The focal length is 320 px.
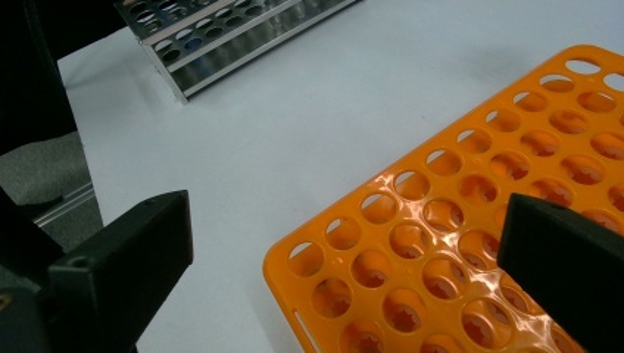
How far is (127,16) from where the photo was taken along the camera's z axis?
0.981ft

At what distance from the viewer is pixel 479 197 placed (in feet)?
0.534

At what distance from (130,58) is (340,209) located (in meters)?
0.376

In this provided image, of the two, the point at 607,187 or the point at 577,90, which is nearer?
the point at 607,187

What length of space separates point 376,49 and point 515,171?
0.652 feet

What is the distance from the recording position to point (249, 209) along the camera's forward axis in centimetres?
23.9

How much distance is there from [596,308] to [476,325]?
0.077 meters

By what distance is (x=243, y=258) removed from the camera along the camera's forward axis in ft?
0.713

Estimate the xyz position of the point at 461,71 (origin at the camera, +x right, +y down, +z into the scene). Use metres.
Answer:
(0.130, -0.091, 0.276)

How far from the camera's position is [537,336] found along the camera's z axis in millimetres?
122

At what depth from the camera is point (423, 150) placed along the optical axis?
179 mm

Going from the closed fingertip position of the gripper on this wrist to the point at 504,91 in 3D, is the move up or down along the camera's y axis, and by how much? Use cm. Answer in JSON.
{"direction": "up", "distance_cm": 5.8}

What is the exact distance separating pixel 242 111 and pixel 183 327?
0.621 ft

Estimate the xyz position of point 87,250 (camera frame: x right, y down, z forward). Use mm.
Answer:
(-43, 14, 61)

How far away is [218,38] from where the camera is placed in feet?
0.999

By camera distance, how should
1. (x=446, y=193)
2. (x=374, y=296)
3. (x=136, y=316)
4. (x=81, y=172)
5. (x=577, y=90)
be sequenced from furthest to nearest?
1. (x=81, y=172)
2. (x=577, y=90)
3. (x=446, y=193)
4. (x=374, y=296)
5. (x=136, y=316)

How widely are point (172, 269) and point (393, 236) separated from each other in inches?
4.21

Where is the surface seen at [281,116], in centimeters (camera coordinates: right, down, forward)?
(-2.7, -5.4, 28.9)

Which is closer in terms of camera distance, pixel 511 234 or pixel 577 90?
pixel 511 234

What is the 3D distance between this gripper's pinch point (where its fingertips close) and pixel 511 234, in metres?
0.053

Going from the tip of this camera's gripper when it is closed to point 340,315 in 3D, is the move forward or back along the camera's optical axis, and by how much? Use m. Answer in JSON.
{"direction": "forward", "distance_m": 0.031}

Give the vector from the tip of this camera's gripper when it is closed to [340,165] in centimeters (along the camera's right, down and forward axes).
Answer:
(1.3, -1.5, 13.3)

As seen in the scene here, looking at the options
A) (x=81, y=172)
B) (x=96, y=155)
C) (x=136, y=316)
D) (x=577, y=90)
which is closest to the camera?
(x=136, y=316)

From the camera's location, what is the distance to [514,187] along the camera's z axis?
0.156 metres

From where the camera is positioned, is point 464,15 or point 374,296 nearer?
point 374,296

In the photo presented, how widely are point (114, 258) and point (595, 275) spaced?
0.307 feet

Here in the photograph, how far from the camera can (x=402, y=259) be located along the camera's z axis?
0.147m
